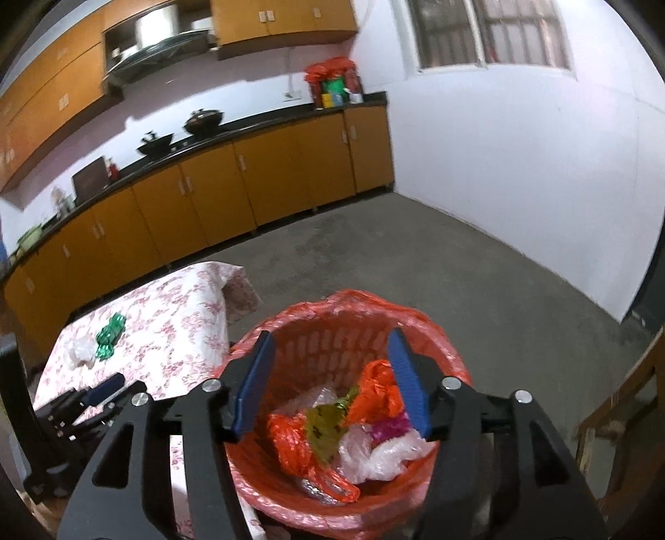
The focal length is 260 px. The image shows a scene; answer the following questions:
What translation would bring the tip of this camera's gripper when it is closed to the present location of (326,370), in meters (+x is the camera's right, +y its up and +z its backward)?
(-0.010, -0.123, -0.256)

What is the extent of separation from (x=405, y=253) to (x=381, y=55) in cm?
153.2

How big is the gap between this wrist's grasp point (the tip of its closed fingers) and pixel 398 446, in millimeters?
226

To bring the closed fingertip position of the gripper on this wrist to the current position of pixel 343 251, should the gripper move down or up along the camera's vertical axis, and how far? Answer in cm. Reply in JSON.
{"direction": "up", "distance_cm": 14.4}

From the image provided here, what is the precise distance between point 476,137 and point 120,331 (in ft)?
5.452

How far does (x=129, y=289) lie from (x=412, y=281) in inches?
78.02

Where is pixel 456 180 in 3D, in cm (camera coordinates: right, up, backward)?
(77.7, 56.5, -140.5)

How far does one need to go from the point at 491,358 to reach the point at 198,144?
188.8 centimetres

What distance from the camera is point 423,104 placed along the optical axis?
1.343 metres

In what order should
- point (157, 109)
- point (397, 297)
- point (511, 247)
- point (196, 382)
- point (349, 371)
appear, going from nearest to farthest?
point (196, 382) → point (349, 371) → point (397, 297) → point (511, 247) → point (157, 109)

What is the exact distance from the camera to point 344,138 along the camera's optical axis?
1693 mm

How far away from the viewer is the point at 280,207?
1771 mm

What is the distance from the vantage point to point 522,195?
0.995m

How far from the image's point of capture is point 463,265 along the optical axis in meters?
1.150

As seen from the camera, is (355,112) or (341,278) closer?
(341,278)

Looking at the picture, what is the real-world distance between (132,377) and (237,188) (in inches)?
59.82

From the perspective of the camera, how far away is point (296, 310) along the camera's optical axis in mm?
347

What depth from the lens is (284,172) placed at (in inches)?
65.19

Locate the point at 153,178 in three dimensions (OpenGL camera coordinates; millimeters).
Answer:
(-1161, 595, -1286)

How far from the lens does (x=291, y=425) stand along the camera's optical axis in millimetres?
272

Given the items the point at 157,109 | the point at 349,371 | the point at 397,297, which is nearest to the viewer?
the point at 349,371

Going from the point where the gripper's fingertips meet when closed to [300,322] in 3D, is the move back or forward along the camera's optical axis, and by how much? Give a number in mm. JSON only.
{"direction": "forward", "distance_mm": 212}

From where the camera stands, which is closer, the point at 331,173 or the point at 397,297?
the point at 397,297

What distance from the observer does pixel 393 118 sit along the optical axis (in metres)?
1.670

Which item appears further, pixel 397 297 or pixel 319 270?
pixel 319 270

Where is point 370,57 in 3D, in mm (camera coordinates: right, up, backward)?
(300, 1709, -1511)

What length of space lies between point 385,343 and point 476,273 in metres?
0.961
